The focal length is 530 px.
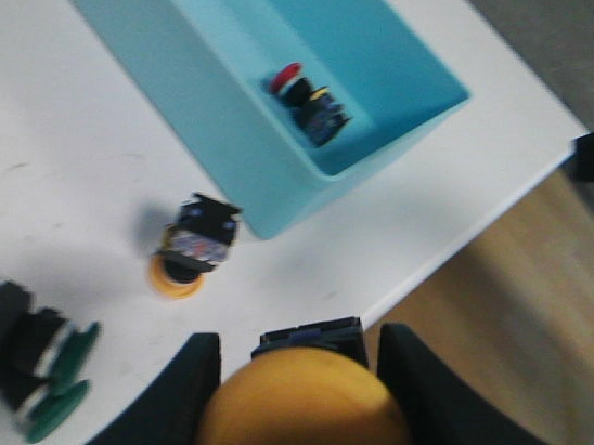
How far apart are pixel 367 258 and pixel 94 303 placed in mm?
230

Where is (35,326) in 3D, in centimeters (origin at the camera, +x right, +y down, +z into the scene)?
(-12.4, 4.9, 26.1)

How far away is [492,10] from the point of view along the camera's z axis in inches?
35.51

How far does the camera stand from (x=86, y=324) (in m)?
0.33

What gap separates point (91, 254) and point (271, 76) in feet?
0.88

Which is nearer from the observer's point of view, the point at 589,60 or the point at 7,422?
the point at 7,422

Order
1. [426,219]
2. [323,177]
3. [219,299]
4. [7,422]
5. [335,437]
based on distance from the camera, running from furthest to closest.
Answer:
[426,219] → [219,299] → [323,177] → [7,422] → [335,437]

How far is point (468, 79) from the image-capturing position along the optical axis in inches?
28.45

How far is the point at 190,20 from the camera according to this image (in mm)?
363

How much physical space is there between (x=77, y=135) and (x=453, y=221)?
366 mm

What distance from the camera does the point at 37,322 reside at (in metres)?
0.26

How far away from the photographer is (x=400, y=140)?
15.87 inches

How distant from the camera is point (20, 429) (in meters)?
0.28

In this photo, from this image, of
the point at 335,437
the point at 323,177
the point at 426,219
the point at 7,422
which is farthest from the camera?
the point at 426,219

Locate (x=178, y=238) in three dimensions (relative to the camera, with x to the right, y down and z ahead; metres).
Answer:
(-0.069, 0.009, 0.313)

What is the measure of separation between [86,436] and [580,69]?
38.88 inches

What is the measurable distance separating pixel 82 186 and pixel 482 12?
75.4cm

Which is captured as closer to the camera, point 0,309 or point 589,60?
point 0,309

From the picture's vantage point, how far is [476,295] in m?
1.61

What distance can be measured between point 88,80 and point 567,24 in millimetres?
982

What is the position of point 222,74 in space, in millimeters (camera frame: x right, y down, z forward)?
(-51, -102, 362)

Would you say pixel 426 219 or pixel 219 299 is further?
pixel 426 219

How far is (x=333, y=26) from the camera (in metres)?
0.56
